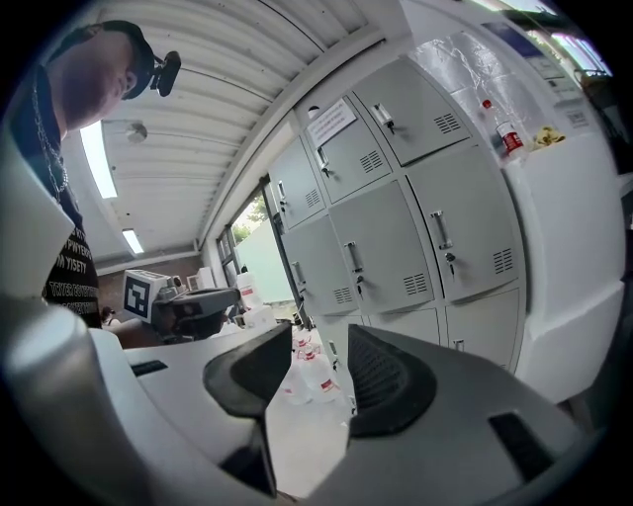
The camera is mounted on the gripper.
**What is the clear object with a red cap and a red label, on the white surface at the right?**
It is a plastic drink bottle.

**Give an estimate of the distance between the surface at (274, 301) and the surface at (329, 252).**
~214.3 cm.

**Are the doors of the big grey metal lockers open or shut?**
Shut

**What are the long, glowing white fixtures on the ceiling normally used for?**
They are used to light up the room.

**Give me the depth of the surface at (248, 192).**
~223.8 cm.

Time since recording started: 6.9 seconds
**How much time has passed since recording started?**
6.9 seconds have passed since recording started.

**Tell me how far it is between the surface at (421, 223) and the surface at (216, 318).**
~57.9 cm.

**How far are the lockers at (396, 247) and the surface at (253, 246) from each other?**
~250.3 cm.

